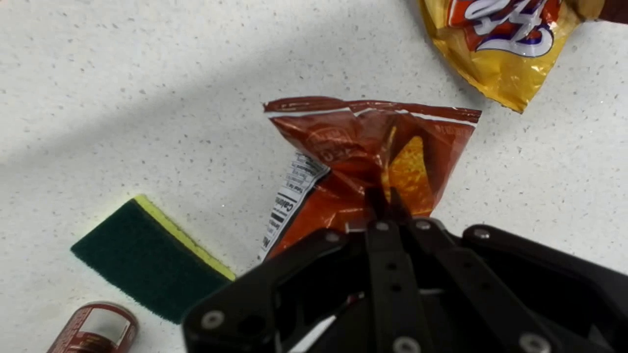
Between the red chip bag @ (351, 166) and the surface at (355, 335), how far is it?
The 3D distance between the surface at (355, 335) and the red chip bag @ (351, 166) comes to 0.083 m.

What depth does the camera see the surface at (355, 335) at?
Seen from the camera, the surface at (355, 335) lies at a depth of 0.083 m.

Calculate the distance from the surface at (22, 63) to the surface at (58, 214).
The real-world distance between the surface at (22, 63) and the surface at (58, 214) is approximately 0.112 m.

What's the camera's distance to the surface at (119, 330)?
The estimated depth of the surface at (119, 330) from the camera is 0.297 m.

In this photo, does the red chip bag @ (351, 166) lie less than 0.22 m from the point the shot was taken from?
Yes.

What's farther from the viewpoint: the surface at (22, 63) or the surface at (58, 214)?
Ranking the surface at (22, 63) and the surface at (58, 214) by depth, the farther comes out as the surface at (58, 214).

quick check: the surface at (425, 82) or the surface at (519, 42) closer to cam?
Of the surface at (425, 82) and the surface at (519, 42), the lower depth value goes to the surface at (519, 42).

